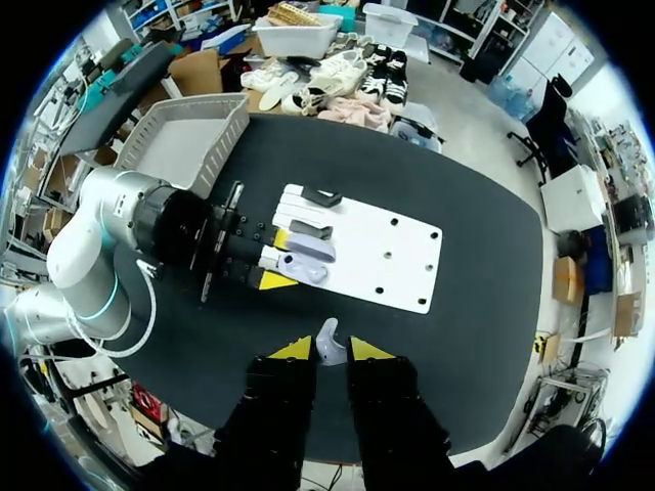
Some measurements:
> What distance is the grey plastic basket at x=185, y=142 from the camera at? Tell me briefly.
Looks like 38.9 cm.
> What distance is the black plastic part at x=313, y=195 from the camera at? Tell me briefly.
34.1 cm, roughly.
